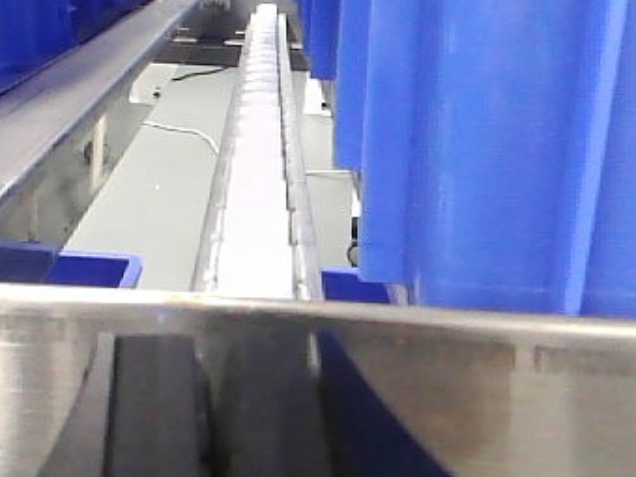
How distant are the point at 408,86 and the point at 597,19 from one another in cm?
5.2

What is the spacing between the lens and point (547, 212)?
8.24 inches

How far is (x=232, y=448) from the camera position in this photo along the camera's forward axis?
9.0 cm

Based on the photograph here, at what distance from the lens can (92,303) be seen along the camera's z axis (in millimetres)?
201

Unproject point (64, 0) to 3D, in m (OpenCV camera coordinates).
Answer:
(-0.157, -0.148, 0.550)

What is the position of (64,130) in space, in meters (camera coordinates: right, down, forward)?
(-0.123, -0.052, 0.437)

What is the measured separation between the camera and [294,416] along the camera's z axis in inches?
3.76

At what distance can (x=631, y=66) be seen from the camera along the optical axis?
19.6 centimetres

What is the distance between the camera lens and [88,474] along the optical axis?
8.5cm

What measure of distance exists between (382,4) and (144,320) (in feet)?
0.329

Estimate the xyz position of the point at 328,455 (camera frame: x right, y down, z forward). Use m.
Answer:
(0.001, 0.020, 0.089)

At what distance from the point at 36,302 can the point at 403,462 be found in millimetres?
130

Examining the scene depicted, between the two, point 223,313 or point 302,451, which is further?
point 223,313

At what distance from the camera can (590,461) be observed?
0.678 feet

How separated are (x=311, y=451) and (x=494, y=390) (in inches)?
4.76

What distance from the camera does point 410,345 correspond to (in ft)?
0.663

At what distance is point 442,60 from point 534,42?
0.019m

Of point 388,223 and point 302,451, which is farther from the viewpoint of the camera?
point 388,223

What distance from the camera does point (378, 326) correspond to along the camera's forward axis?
0.653ft

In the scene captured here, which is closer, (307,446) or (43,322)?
(307,446)

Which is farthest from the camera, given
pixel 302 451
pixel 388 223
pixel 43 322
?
pixel 388 223

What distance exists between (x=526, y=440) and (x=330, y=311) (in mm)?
48

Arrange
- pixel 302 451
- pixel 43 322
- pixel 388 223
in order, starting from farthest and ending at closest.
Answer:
pixel 388 223, pixel 43 322, pixel 302 451
